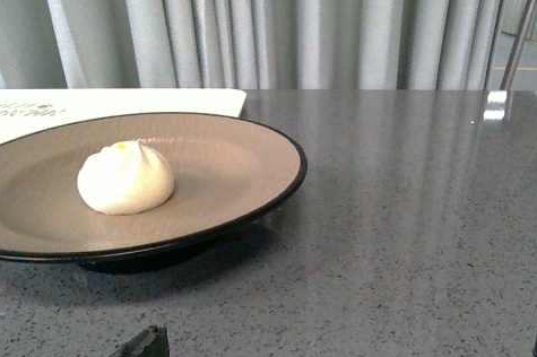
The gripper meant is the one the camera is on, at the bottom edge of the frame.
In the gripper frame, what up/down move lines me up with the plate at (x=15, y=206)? down 0.052 m
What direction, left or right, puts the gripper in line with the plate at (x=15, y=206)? left
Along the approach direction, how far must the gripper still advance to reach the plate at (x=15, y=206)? 0.176 m
